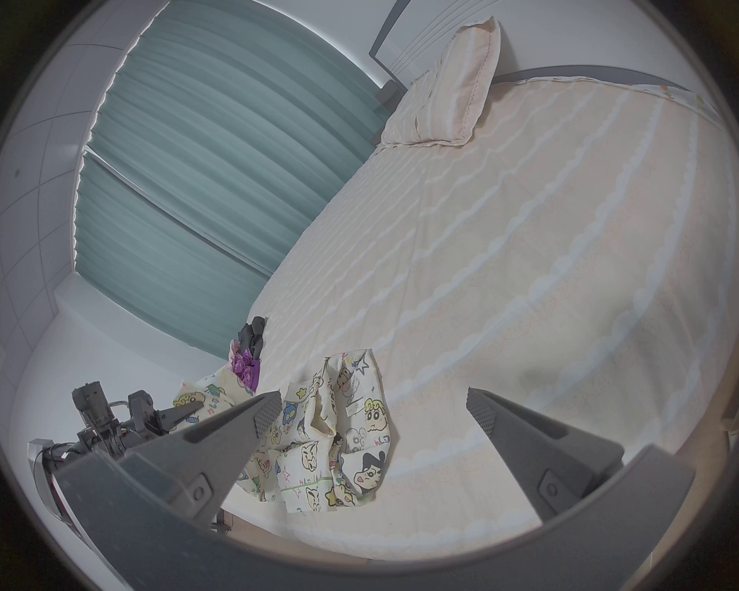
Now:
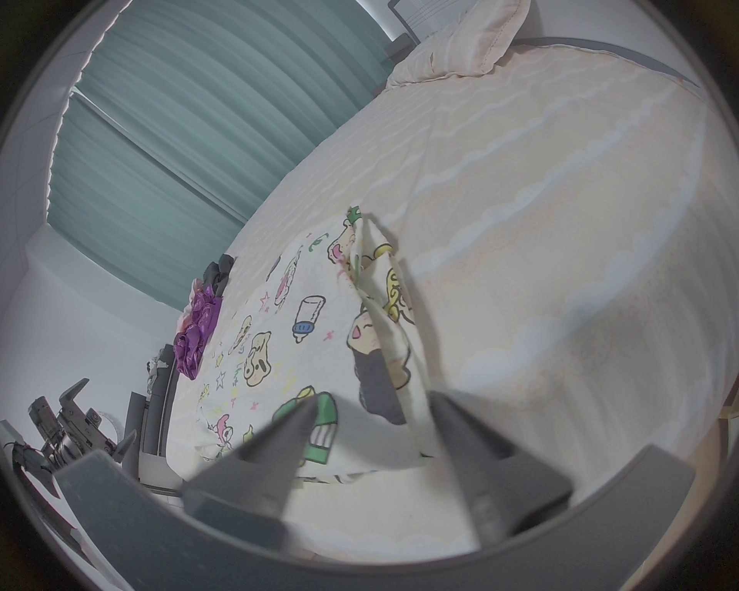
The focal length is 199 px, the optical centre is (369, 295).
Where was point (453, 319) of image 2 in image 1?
[411, 428]
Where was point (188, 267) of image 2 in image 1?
[218, 316]
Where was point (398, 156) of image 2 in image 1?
[390, 268]
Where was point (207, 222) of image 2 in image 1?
[233, 275]
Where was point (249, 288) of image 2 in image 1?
[286, 362]
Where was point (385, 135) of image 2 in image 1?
[381, 228]
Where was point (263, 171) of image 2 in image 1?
[279, 226]
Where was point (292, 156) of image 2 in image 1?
[305, 211]
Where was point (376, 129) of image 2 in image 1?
[374, 213]
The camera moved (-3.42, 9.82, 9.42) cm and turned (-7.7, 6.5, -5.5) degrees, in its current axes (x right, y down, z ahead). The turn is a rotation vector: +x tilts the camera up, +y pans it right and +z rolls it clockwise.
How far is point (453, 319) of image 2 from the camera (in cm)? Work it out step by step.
In image 1: (411, 428)
Lens distortion: too large to triangulate
Estimated depth ≈ 10.0 cm
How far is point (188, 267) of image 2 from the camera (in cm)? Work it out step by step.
In image 1: (218, 316)
Lens distortion: too large to triangulate
Estimated depth ≈ 154.8 cm
